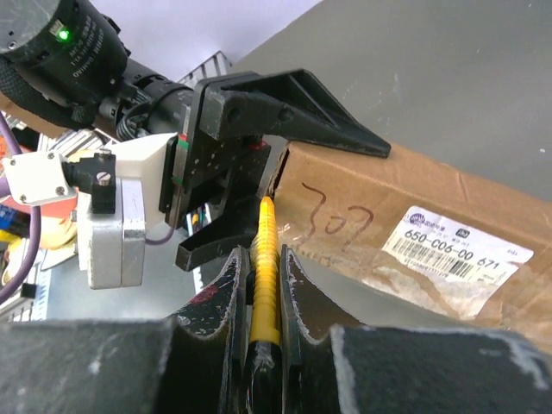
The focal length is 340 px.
Checking: how far is pixel (498, 16) from pixel (333, 77)?
1. 201 mm
2. 131 mm
3. 86 mm
1
In this picture, how far from the camera is pixel (498, 16)?
1. 219 mm
2. 385 mm
3. 674 mm
2
How far from the camera would you say pixel (489, 129) is?
1. 343 mm
2. 1254 mm
3. 656 mm
1
Distance of pixel (362, 96) from the lens?
1. 439 mm
2. 655 mm
1
